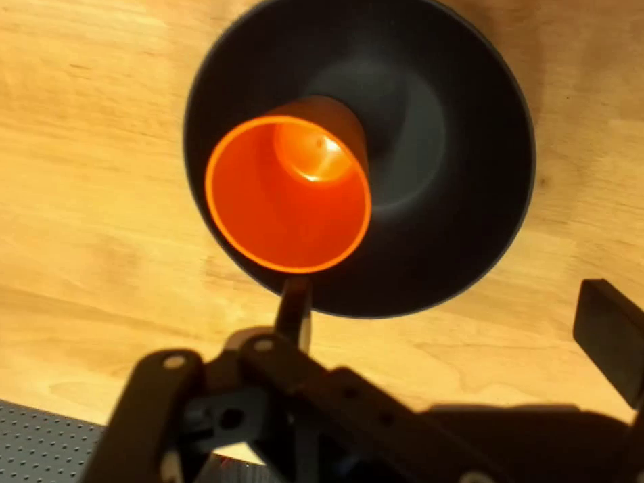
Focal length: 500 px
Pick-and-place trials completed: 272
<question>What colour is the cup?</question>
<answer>The cup is bright orange.</answer>
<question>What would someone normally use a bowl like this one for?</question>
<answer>A bowl is normally used for holding or serving food.</answer>
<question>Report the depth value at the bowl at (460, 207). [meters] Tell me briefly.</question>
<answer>Estimated at 0.278 m.</answer>
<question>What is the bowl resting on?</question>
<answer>The bowl is resting on a light wooden surface.</answer>
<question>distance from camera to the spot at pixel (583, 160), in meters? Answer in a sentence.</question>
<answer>The camera is 0.278 m from the spot at pixel (583, 160).</answer>
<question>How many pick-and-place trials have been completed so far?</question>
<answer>So far, 272 pick-and-place trials have been completed.</answer>
